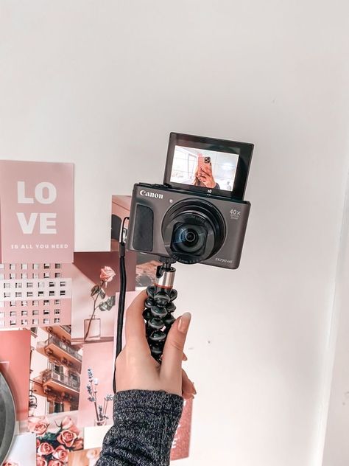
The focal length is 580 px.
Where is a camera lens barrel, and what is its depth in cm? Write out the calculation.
Location: (193, 231)
Endpoints: (174, 259), (210, 203)
Apparent size = √((210 - 174)² + (259 - 203)²) = 67 px
Real size ≈ 6.0 cm
Depth = focal length × real size / apparent size = 580 × 6.0 / 67 = 51.9 cm
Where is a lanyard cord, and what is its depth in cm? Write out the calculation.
Location: (121, 296)
Endpoints: (115, 392), (126, 217)
Apparent size = √((126 - 115)² + (392 - 217)²) = 175 px
Real size ≈ 18.1 cm
Depth = focal length × real size / apparent size = 580 × 18.1 / 175 = 60.0 cm
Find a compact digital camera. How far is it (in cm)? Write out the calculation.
Location: (194, 203)
Endpoints: (162, 256), (231, 141)
Apparent size = √((231 - 162)² + (256 - 141)²) = 134 px
Real size ≈ 12.5 cm
Depth = focal length × real size / apparent size = 580 × 12.5 / 134 = 54.1 cm
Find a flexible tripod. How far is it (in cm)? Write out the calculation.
Location: (160, 307)
Endpoints: (154, 357), (166, 257)
Apparent size = √((166 - 154)² + (357 - 257)²) = 101 px
Real size ≈ 9.5 cm
Depth = focal length × real size / apparent size = 580 × 9.5 / 101 = 54.6 cm
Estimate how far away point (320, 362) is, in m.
0.702
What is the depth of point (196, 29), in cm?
59.5
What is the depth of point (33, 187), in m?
0.596
